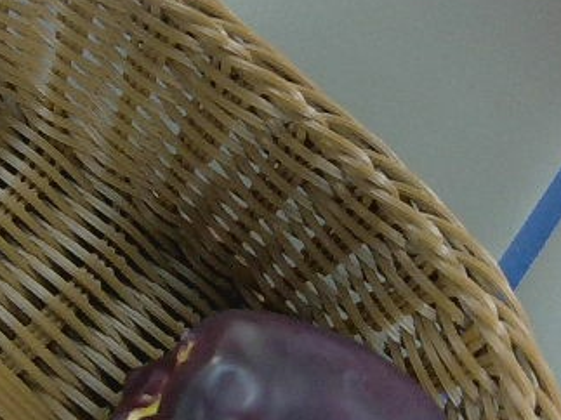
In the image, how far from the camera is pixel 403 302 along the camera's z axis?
8.77 inches

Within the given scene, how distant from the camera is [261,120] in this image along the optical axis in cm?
22.4

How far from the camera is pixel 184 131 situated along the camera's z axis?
0.771 ft

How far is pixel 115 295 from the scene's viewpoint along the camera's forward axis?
0.245 meters

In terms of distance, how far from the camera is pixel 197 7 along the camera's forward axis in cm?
22.1

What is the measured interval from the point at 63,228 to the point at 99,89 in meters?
0.044

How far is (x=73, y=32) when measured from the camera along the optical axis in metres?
0.236

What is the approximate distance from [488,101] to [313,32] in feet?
0.235

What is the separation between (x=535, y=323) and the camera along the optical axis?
283 mm

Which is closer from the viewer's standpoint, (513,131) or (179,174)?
(179,174)

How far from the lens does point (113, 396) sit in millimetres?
232

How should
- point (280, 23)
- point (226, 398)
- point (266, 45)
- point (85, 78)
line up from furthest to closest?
point (280, 23) > point (85, 78) > point (266, 45) > point (226, 398)

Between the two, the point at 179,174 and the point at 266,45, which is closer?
the point at 266,45

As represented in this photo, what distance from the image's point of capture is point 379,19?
12.33 inches

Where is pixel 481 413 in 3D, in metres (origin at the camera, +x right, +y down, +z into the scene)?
(0.052, 0.053, 0.210)

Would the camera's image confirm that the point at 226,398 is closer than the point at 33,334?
Yes

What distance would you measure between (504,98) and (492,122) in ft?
0.041

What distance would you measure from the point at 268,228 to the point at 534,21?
16.1 cm

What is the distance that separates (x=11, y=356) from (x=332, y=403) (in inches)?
4.03

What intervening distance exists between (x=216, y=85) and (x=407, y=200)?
61 mm

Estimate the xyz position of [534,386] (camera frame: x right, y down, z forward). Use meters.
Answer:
(0.063, 0.044, 0.204)

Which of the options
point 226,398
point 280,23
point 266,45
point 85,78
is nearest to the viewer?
point 226,398

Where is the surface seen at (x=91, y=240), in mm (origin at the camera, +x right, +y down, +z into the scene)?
(-58, 9, 246)
